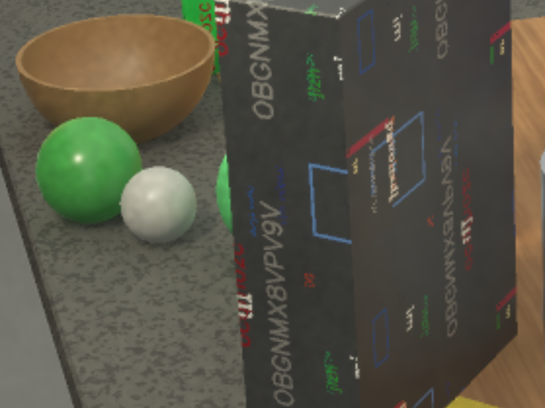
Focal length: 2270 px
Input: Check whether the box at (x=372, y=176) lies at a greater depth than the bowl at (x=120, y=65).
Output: No
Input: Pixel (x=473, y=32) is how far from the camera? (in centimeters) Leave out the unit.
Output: 97.7
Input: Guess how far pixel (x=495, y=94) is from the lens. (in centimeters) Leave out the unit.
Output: 100.8
